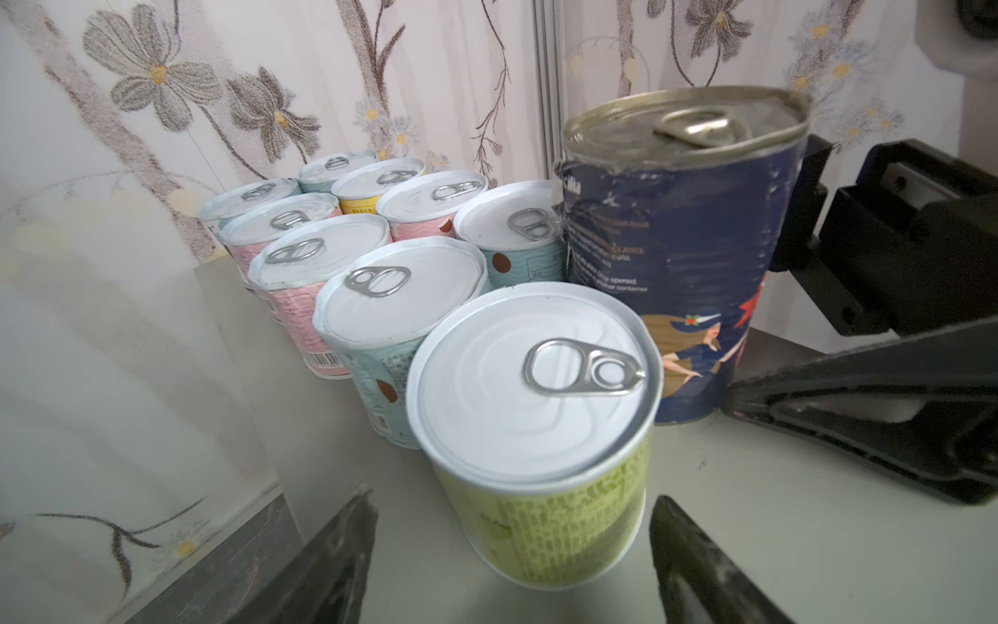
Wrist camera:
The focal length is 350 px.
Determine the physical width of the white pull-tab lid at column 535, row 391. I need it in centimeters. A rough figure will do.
7
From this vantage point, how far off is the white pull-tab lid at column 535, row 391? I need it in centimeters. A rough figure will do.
9
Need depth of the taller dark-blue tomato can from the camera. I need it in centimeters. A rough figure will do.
8
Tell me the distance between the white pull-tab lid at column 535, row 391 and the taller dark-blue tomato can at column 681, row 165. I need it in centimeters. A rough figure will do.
6
